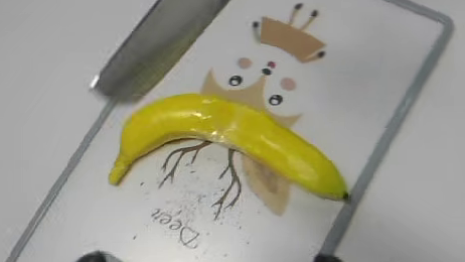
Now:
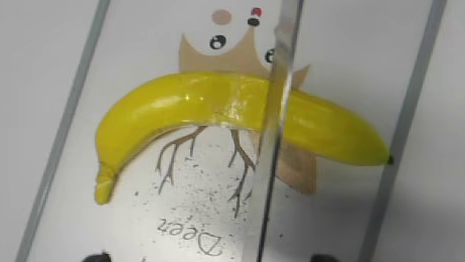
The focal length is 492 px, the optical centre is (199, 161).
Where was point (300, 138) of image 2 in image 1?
[278, 163]
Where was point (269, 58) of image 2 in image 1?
[272, 102]
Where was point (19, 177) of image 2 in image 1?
[55, 152]
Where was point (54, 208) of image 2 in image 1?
[75, 180]
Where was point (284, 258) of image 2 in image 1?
out of view
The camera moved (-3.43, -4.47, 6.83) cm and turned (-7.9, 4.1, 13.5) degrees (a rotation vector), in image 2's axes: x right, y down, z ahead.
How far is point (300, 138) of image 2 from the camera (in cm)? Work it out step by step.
Same point in image 1: (278, 163)
Lens distortion: small
With the camera's turn undone = (278, 163) rotated by (7.9, -4.1, -13.5) degrees = (233, 81)
Parallax in x = 233 - 300 = -67 px
Pixels from centre = 233 - 199 = 34 px
Depth = (focal length · move right - pixels from centre · move ahead) / parallax = (492 · (-3.43) - 34 · 6.83) / (-67) = (-1687.56 - 232.22) / (-67) = -1919.78 / (-67) = 28.7 cm
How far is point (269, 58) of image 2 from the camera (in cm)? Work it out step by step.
Same point in image 1: (272, 102)
Lens distortion: small
With the camera's turn undone = (272, 102) rotated by (7.9, -4.1, -13.5) degrees = (214, 21)
Parallax in x = 214 - 269 = -55 px
Pixels from centre = 214 - 199 = 15 px
Depth = (focal length · move right - pixels from centre · move ahead) / parallax = (492 · (-3.43) - 15 · 6.83) / (-55) = (-1687.56 - 102.45) / (-55) = -1790.01 / (-55) = 32.5 cm
